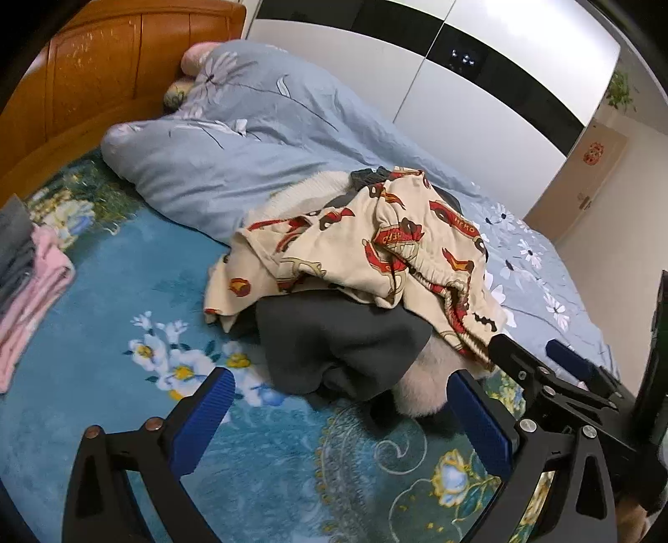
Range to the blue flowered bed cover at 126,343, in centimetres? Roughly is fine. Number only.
26
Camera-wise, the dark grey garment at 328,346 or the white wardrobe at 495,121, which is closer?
dark grey garment
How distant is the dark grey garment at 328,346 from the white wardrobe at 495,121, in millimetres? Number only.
1531
